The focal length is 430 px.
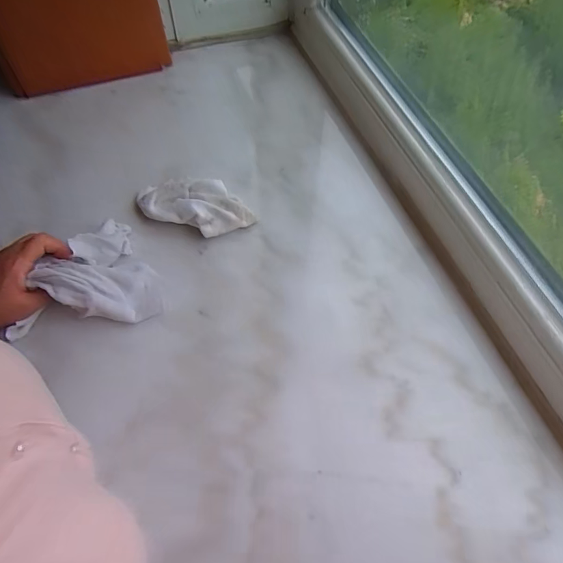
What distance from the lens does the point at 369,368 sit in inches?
19.78

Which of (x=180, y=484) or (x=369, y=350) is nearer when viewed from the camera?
(x=180, y=484)

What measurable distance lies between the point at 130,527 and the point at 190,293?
0.274 metres

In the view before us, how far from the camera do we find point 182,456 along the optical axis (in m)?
0.449

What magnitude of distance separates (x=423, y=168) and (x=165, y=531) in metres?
0.549

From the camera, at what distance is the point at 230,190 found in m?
0.618

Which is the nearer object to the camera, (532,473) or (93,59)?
(532,473)

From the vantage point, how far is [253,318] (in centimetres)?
53.1

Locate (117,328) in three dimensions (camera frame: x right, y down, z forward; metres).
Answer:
(-0.198, 0.056, 0.515)

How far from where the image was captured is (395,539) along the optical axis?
16.26 inches

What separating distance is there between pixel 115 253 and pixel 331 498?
1.257ft

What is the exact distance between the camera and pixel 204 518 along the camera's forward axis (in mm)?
419

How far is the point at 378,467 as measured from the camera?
0.446 m

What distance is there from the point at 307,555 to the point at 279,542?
0.094 ft

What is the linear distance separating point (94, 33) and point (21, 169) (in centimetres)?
27.6

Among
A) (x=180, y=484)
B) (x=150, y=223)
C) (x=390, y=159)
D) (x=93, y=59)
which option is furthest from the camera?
(x=93, y=59)

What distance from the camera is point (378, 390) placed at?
488 mm

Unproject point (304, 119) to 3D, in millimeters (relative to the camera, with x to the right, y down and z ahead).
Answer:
(39, -277, 732)

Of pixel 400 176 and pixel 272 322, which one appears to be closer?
pixel 272 322

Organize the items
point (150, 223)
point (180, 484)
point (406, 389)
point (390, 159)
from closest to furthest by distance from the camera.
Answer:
point (180, 484) < point (406, 389) < point (150, 223) < point (390, 159)

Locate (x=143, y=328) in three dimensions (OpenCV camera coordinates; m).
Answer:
(-0.167, 0.057, 0.517)

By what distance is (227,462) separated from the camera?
0.448 meters

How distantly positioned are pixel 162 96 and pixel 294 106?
9.12 inches
